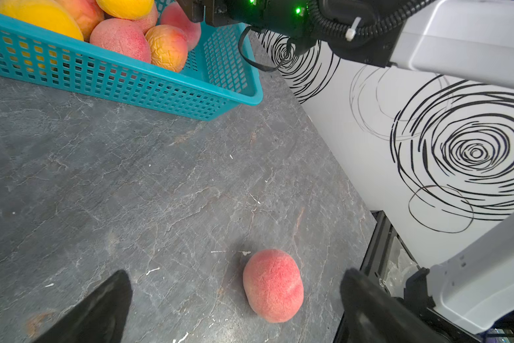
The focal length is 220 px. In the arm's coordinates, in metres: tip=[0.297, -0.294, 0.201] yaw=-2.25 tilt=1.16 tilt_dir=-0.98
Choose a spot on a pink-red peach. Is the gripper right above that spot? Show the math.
Pink-red peach: pixel (117, 34)
Spot straight below the gripper: (130, 300)
Error right in the image ≈ -0.098 m
Error up in the image ≈ 0.255 m
Image right, in the arm's axes = (cos(yaw), sin(yaw)) = (cos(-2.25), sin(-2.25)) = (-0.628, -0.778)
Image up, in the arm's axes = (-sin(yaw), cos(yaw)) = (0.778, -0.628)
Move = error right · image right + error up · image up = -0.098 · (-0.628, -0.778) + 0.255 · (0.778, -0.628) = (0.260, -0.084) m
Target = tip + move = (0.297, -0.294) + (0.260, -0.084) = (0.557, -0.378) m
Distance to move = √(0.260² + (-0.084)²) = 0.273 m
Lined up (within 0.02 m)? 0.273 ≥ 0.02, so no
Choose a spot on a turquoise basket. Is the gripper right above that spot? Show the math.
Turquoise basket: pixel (24, 52)
Spot straight below the gripper: (130, 300)
Error right in the image ≈ -0.159 m
Error up in the image ≈ 0.185 m
Image right, in the arm's axes = (cos(yaw), sin(yaw)) = (cos(-2.25), sin(-2.25)) = (-0.628, -0.778)
Image up, in the arm's axes = (-sin(yaw), cos(yaw)) = (0.778, -0.628)
Move = error right · image right + error up · image up = -0.159 · (-0.628, -0.778) + 0.185 · (0.778, -0.628) = (0.244, 0.008) m
Target = tip + move = (0.297, -0.294) + (0.244, 0.008) = (0.541, -0.286) m
Distance to move = √(0.244² + 0.008²) = 0.244 m
Lined up (within 0.02 m)? 0.244 ≥ 0.02, so no
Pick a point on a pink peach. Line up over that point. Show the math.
Pink peach: pixel (172, 17)
Spot straight below the gripper: (130, 300)
Error right in the image ≈ -0.043 m (as if seen from straight overhead; perspective puts the point's pixel right of the landing spot)
Error up in the image ≈ 0.381 m
Image right, in the arm's axes = (cos(yaw), sin(yaw)) = (cos(-2.25), sin(-2.25)) = (-0.628, -0.778)
Image up, in the arm's axes = (-sin(yaw), cos(yaw)) = (0.778, -0.628)
Move = error right · image right + error up · image up = -0.043 · (-0.628, -0.778) + 0.381 · (0.778, -0.628) = (0.323, -0.206) m
Target = tip + move = (0.297, -0.294) + (0.323, -0.206) = (0.620, -0.500) m
Distance to move = √(0.323² + (-0.206)²) = 0.383 m
Lined up before the move (within 0.02 m)? 0.383 ≥ 0.02, so no
